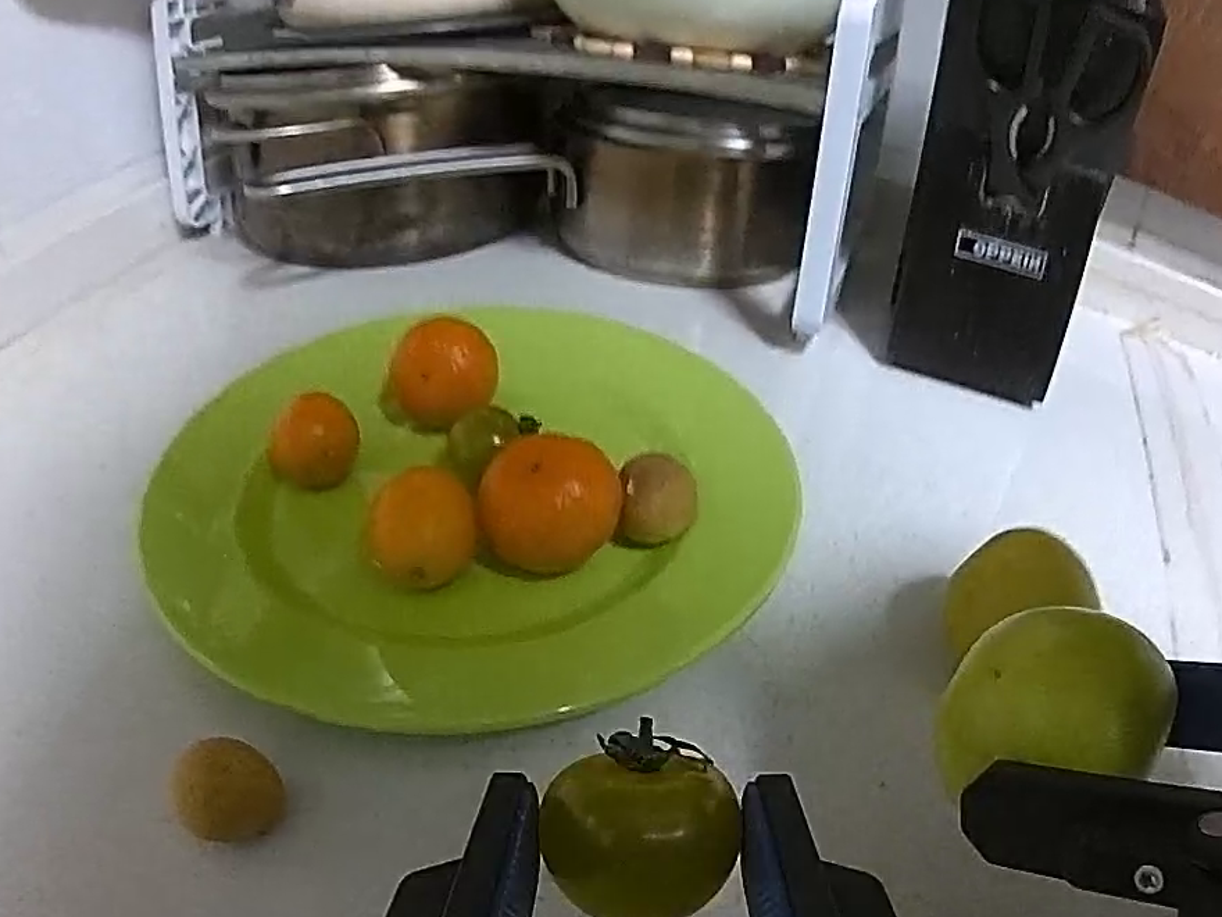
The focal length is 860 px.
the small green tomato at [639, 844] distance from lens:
0.11 meters
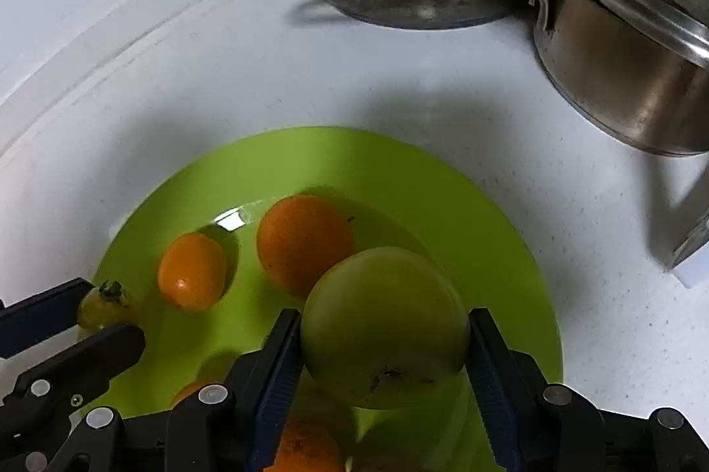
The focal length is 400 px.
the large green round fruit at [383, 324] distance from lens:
0.10 meters
